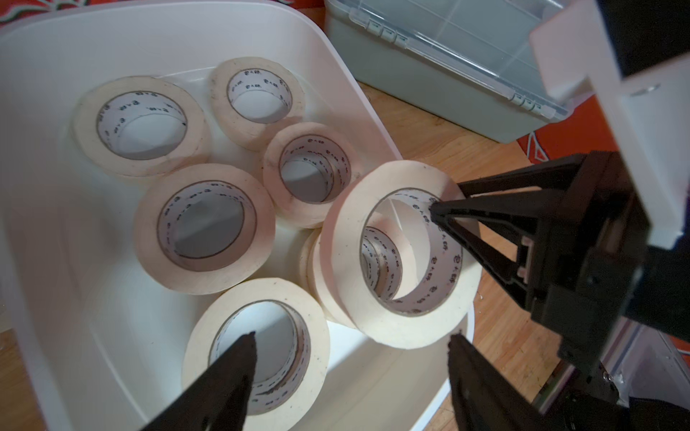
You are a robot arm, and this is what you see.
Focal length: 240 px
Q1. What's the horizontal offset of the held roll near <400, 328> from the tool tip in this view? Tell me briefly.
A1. Best guess: 1.3 inches to the right.

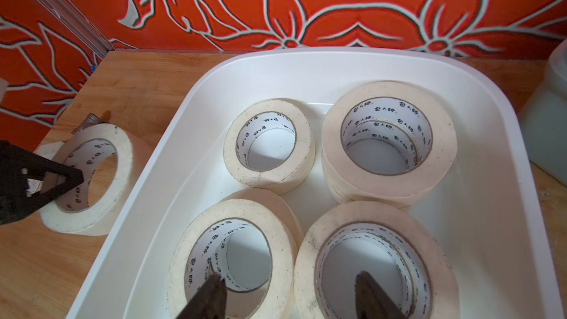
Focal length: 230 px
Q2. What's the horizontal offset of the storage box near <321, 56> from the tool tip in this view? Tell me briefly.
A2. Best guess: 1.4 inches to the right.

